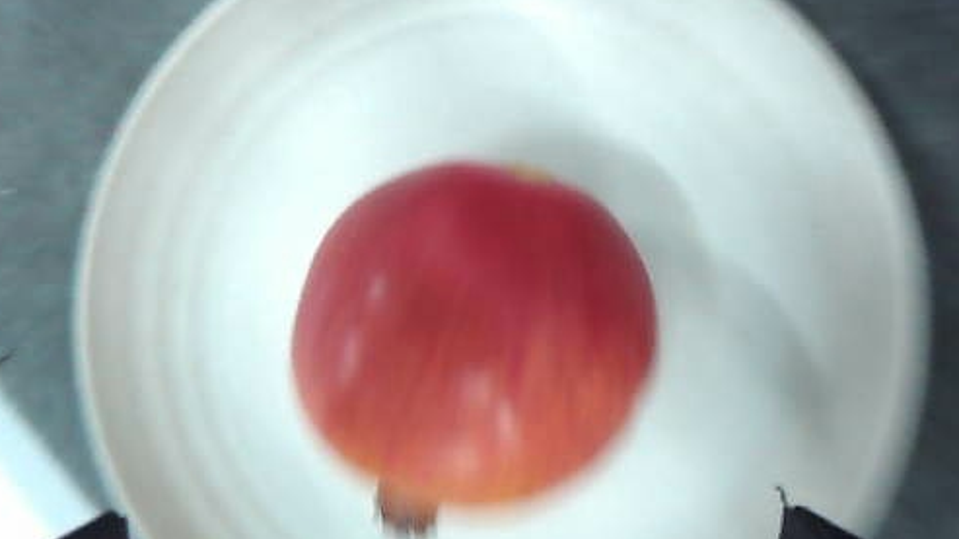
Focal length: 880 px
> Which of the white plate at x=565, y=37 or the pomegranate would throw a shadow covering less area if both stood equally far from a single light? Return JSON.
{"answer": "the pomegranate"}
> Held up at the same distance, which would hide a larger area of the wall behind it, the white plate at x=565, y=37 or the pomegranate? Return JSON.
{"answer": "the white plate"}
